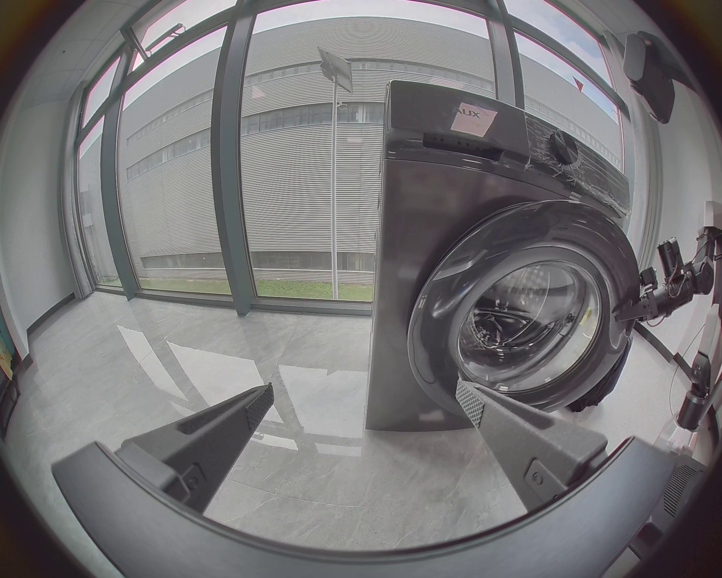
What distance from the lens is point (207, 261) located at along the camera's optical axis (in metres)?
1.102

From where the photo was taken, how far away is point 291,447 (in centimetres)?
47.7

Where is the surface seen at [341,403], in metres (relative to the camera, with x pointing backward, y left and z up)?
(-0.642, 0.068, -0.411)

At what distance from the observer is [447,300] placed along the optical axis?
0.286 metres

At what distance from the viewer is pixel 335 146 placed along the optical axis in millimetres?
820

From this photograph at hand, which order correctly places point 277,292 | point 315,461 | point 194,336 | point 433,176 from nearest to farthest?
point 433,176, point 315,461, point 194,336, point 277,292

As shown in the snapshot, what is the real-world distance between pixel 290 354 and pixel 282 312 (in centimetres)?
38.8

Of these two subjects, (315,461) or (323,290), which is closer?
(315,461)

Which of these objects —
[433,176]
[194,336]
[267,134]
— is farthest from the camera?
[194,336]

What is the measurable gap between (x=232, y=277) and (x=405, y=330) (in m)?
1.053

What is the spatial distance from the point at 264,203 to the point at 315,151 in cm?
39.3

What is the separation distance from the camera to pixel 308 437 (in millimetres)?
516

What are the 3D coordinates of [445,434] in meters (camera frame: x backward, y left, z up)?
(-0.522, -0.280, -0.479)

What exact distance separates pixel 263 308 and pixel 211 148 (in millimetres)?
968

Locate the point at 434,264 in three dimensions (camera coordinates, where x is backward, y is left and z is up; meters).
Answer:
(-0.292, -0.115, 0.038)

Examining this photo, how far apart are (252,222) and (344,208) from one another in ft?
1.763

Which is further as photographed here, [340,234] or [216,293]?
[216,293]

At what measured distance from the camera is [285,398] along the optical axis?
642 millimetres

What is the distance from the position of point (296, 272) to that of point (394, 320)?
0.917 metres

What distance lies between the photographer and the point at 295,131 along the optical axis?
787 mm

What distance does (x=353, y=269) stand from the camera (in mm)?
1103

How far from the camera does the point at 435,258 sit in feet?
0.944

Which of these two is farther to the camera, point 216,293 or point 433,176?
point 216,293
